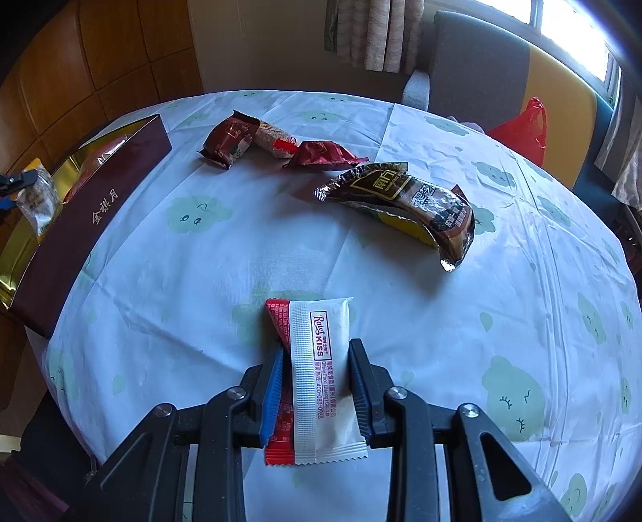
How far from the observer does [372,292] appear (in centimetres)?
14.3

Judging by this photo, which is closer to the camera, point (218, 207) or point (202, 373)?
point (202, 373)

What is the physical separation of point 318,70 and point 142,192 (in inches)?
49.71

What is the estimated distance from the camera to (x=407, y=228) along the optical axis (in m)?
0.162

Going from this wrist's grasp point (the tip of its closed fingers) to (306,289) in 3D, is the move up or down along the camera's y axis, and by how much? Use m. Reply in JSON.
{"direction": "up", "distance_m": 0.031}

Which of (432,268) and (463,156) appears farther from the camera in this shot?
(463,156)

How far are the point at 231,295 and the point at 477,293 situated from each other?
0.160 metres

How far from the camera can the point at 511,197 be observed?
0.200 metres

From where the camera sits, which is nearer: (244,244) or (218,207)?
(244,244)

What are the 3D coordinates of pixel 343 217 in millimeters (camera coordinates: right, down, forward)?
(20, -46, 176)

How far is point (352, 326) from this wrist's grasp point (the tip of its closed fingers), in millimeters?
22

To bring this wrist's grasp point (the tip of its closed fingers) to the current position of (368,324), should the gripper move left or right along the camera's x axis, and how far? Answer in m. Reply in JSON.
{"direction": "right", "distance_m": 0.028}

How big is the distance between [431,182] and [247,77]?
5.096 feet

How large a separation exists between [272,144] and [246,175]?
38 millimetres

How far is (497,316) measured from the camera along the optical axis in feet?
0.433

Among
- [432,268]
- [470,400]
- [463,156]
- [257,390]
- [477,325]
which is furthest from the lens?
[463,156]

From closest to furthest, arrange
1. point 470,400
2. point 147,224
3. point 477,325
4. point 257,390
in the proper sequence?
1. point 257,390
2. point 470,400
3. point 477,325
4. point 147,224

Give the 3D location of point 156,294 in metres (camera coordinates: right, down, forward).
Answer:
(-0.106, 0.009, 0.140)

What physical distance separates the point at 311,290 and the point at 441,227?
9.0 centimetres

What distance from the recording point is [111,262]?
0.154 metres

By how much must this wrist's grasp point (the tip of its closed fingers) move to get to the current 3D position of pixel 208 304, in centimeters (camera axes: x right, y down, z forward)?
(-6.6, -2.2, 0.8)

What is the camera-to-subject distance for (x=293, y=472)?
0.296 ft

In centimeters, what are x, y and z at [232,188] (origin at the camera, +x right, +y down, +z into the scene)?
(-7.3, -8.1, 19.8)

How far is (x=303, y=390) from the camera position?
103 mm

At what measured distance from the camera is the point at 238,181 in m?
0.203

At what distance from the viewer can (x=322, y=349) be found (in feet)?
0.360

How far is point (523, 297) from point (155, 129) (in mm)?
401
